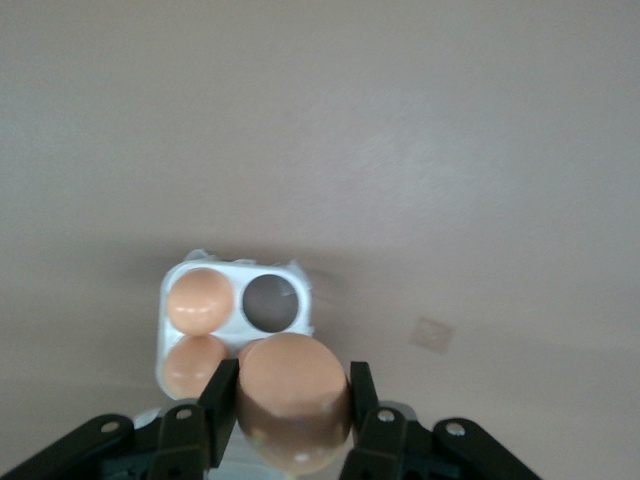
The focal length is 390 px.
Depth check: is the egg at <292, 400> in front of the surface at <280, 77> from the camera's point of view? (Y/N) Y.
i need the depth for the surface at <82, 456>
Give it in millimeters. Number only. 97
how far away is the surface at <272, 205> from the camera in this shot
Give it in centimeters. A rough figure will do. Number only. 29
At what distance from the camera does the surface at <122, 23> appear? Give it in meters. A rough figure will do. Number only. 0.28
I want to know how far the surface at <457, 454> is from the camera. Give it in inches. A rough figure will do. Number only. 4
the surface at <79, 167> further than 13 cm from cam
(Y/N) Y.
